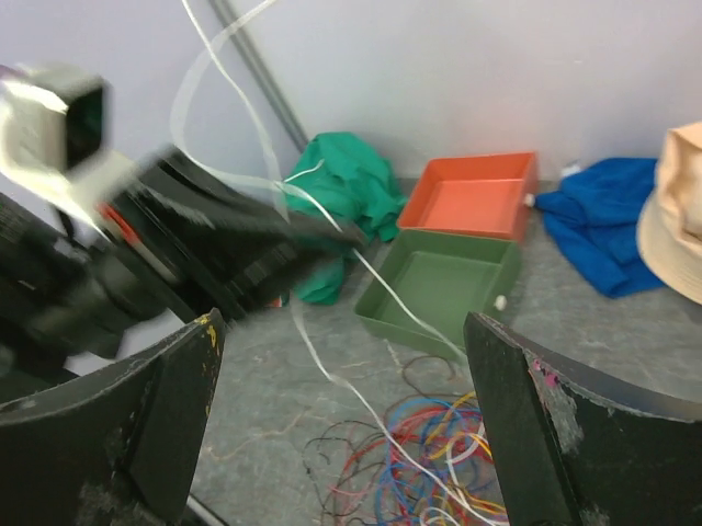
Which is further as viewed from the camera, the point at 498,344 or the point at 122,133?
the point at 122,133

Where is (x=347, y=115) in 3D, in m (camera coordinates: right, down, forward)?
(-0.004, -0.315, 0.907)

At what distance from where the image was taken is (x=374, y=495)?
53.0 centimetres

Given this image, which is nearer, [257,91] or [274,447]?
[274,447]

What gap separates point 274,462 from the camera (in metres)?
0.618

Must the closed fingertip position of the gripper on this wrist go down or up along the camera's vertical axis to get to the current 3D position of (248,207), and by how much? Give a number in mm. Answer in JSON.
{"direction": "up", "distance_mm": 52}

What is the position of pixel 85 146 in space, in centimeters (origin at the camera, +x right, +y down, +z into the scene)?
(-13.3, -5.9, 21.3)

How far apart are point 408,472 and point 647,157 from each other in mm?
588

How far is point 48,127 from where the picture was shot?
0.621 ft

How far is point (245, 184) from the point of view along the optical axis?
947 millimetres

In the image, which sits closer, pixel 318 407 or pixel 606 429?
pixel 606 429

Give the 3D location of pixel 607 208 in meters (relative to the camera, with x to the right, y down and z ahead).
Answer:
(0.374, -0.080, 0.615)

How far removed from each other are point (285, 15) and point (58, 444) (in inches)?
34.29

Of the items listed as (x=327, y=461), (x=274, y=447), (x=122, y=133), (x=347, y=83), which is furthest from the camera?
(x=347, y=83)

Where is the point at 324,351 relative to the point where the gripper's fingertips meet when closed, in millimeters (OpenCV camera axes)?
(-39, 124, 564)

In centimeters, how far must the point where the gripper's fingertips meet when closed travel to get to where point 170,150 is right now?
15.7

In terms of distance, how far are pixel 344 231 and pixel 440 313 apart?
0.454m

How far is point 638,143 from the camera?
64.6 cm

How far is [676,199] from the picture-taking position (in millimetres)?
523

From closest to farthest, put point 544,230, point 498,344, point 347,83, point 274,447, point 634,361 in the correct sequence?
point 498,344 < point 634,361 < point 274,447 < point 544,230 < point 347,83

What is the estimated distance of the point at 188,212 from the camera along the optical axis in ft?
0.712

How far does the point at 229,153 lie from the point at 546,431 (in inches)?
35.75

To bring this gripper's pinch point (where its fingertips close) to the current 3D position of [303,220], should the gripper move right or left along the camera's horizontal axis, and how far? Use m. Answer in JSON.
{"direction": "left", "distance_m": 0.023}

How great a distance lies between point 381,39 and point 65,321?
0.669 m

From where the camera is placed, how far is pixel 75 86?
19.3 cm

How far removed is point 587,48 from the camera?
58.2 centimetres

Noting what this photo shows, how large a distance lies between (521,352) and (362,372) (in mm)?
571
